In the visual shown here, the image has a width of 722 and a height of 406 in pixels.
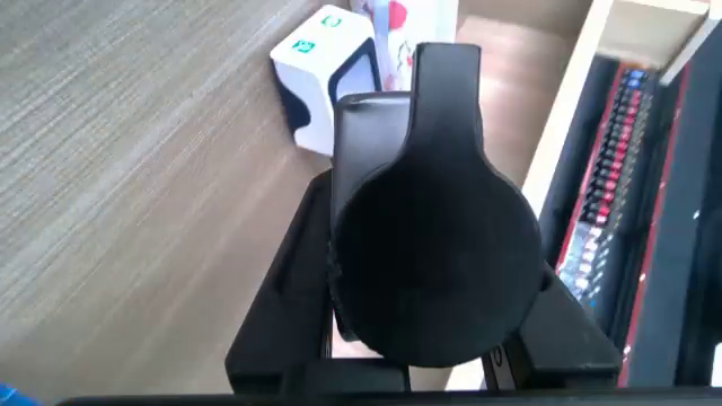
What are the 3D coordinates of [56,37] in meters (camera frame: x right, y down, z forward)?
(-0.158, -0.084, 0.189)

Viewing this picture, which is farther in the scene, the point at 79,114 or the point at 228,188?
the point at 228,188

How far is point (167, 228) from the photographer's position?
30.4 cm

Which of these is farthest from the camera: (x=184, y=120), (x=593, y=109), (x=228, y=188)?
(x=593, y=109)

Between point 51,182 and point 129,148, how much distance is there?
1.90 inches

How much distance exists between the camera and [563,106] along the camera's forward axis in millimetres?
446

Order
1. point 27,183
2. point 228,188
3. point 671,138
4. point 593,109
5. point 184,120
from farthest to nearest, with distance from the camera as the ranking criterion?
point 593,109, point 671,138, point 228,188, point 184,120, point 27,183

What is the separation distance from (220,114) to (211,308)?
0.713 ft

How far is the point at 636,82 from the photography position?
2.026ft

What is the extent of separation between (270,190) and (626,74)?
63.5cm

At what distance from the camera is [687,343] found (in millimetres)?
345

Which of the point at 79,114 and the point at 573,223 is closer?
the point at 79,114

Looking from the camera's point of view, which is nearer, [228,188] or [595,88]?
[228,188]

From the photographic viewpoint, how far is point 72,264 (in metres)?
0.245

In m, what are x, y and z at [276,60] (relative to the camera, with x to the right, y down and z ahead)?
(-0.072, -0.120, 0.316)

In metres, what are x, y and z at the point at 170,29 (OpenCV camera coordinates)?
(-0.124, -0.112, 0.239)

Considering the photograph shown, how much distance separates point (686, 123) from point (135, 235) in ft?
2.125

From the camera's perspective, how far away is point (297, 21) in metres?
0.338

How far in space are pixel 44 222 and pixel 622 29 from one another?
937mm

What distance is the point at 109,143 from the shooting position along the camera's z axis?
0.235m

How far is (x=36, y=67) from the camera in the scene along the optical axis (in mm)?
187

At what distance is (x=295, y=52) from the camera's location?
315mm

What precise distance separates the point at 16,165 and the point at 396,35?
0.323 meters
